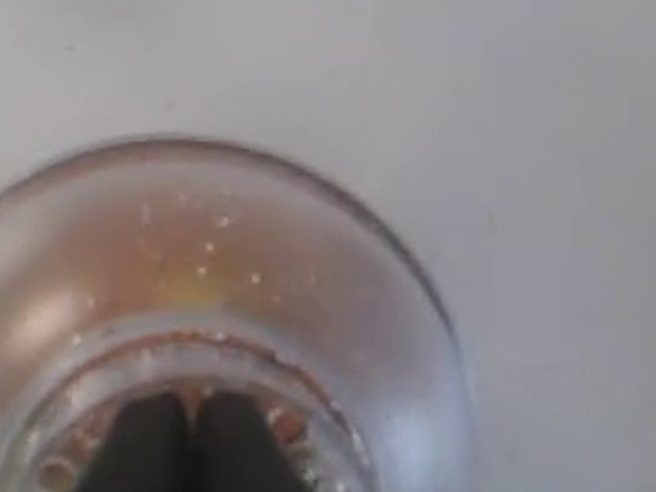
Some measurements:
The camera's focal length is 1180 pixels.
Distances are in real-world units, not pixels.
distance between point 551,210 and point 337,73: 6.6 cm
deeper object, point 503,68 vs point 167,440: point 503,68
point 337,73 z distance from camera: 30.6 cm
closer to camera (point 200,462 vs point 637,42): point 200,462
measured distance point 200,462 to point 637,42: 24.4 cm
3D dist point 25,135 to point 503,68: 12.4 cm
